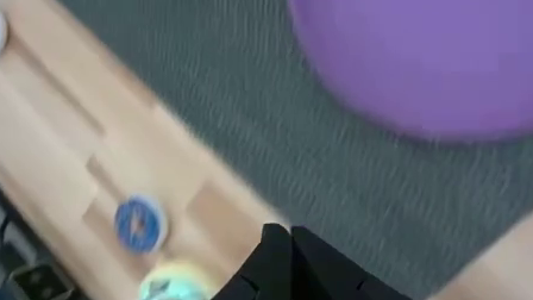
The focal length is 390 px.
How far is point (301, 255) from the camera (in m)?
0.086
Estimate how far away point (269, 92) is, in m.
0.275
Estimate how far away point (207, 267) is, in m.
0.314
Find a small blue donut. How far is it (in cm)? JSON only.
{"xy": [138, 219], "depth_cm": 31.2}
